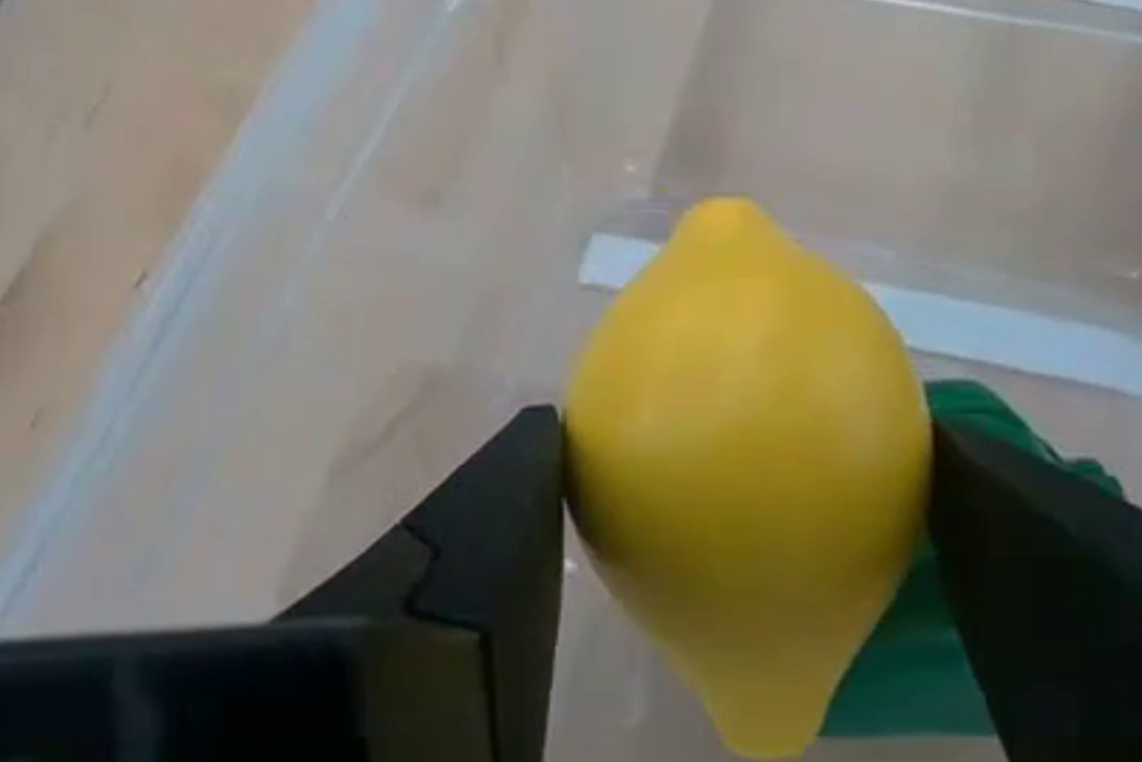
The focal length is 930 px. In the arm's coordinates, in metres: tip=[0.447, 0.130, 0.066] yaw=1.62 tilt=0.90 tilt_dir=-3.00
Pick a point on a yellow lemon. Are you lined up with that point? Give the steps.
Yellow lemon: at (749, 465)
Spot straight below the gripper: (753, 456)
Error right in the picture ≈ 0.000 m
Error up in the picture ≈ -0.007 m
Picture right, in the arm's axes = (cos(yaw), sin(yaw)) = (cos(1.62), sin(1.62)) = (-0.049, 0.999)
Picture up, in the arm's axes = (-sin(yaw), cos(yaw)) = (-0.999, -0.049)
Move = error right × picture right + error up × picture up = 0.000 × (-0.049, 0.999) + (-0.007) × (-0.999, -0.049) = (0.007, 0.000) m
Target = tip + move = (0.447, 0.130) + (0.007, 0.000) = (0.454, 0.130) m
Length of the move = √(0.007² + 0.000²) = 0.007 m
Lined up (within 0.02 m)? 0.007 < 0.02, so yes
